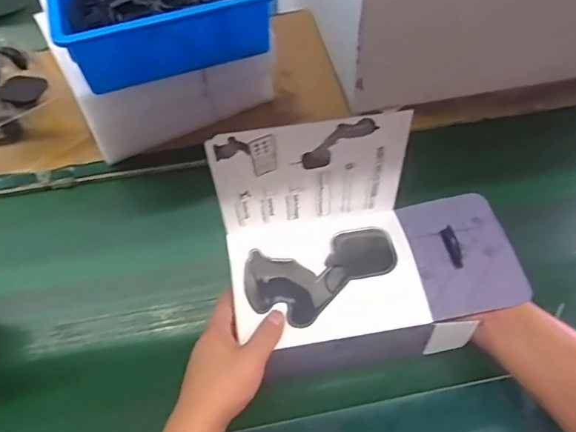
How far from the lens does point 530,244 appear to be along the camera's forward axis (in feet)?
2.304

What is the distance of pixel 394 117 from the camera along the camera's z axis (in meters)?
0.476

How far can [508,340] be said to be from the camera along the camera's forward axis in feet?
1.574

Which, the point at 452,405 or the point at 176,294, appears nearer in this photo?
the point at 452,405

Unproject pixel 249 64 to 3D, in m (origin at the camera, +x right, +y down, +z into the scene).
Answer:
(-0.057, -0.222, 0.747)

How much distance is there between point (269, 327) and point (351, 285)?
97 mm

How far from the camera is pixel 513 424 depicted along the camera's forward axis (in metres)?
0.509

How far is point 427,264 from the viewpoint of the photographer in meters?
0.525

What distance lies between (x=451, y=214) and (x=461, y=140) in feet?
0.859

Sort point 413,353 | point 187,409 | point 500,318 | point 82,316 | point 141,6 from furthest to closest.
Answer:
point 141,6, point 82,316, point 413,353, point 500,318, point 187,409

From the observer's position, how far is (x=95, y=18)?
2.308 ft

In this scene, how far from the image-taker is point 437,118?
2.696 feet

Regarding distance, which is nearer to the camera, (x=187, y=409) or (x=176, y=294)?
(x=187, y=409)

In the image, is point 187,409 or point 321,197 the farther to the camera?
point 321,197

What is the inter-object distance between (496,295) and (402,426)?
0.540ft

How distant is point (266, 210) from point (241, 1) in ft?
0.833

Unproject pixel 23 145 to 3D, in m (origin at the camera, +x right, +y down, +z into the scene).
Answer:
(-0.398, -0.105, 0.753)

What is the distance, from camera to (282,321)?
1.616ft

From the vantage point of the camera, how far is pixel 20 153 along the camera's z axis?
0.748 metres

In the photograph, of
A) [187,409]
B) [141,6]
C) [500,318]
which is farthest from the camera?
[141,6]

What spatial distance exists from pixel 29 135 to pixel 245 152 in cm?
48.1

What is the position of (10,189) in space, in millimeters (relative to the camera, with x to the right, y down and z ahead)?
(-409, -39, 733)

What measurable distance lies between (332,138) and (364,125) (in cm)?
3.2
